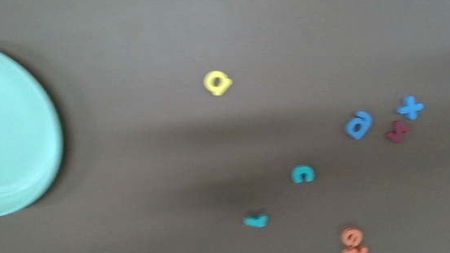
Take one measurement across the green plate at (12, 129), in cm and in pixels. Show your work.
Actual span ≈ 17.2 cm
Edge pixels: (12, 60), (12, 212)
Apparent span = 212 - 60 = 152 px
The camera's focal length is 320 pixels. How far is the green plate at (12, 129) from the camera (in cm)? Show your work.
Distance from the camera = focal length × actual span / apparent span = 320 × 17.2 / 152 = 36.2 cm
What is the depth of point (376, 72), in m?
0.38
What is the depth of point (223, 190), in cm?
40.6
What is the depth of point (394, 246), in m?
0.45
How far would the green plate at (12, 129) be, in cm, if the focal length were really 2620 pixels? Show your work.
Distance from the camera = focal length × actual span / apparent span = 2620 × 17.2 / 152 = 296.5 cm
